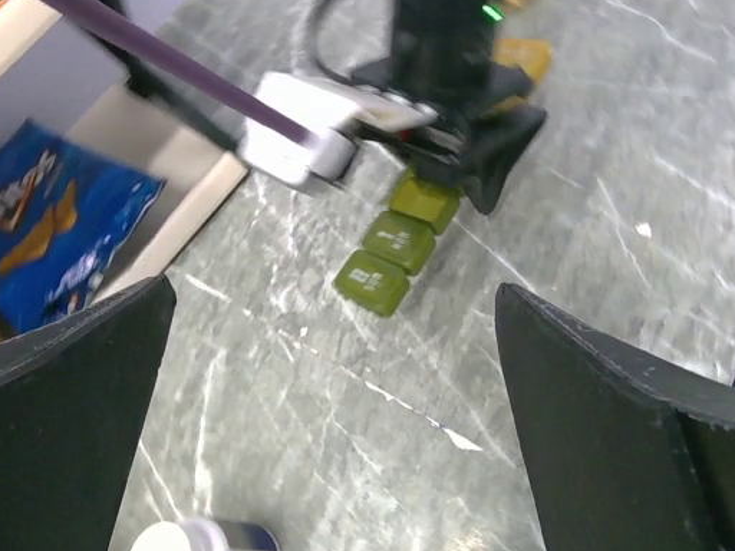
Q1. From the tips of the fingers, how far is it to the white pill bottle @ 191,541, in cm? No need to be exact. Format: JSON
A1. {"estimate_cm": 21}

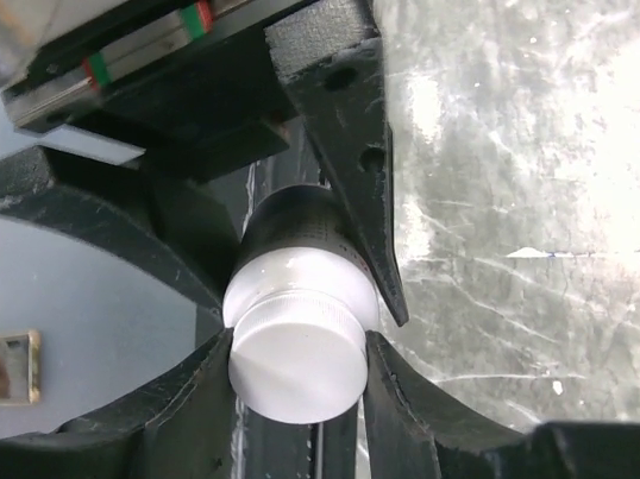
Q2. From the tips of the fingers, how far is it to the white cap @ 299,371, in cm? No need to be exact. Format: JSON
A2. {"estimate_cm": 2}

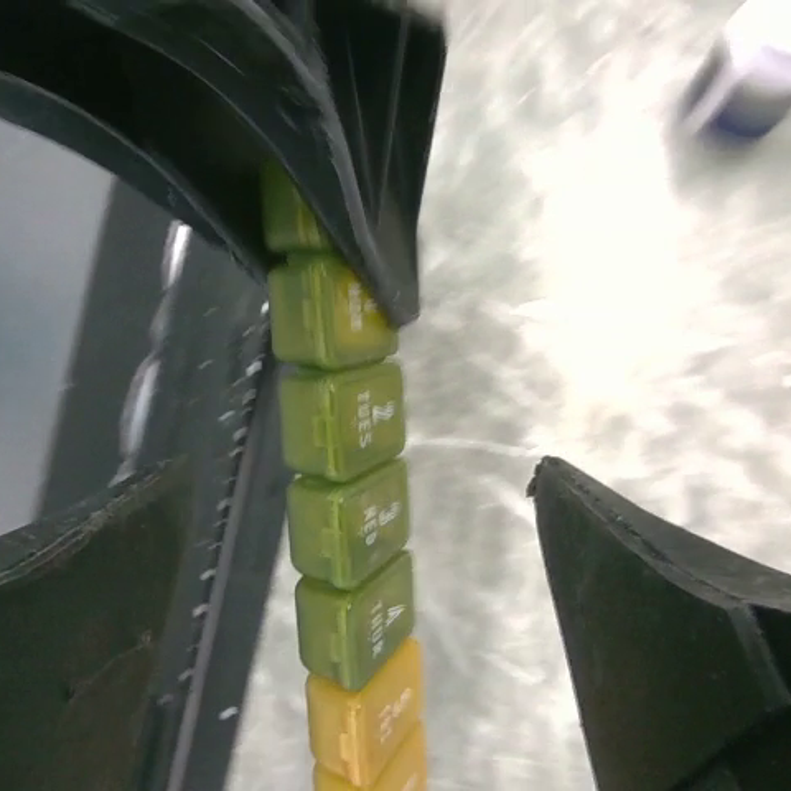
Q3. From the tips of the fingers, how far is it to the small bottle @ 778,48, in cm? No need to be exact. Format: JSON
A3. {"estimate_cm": 28}

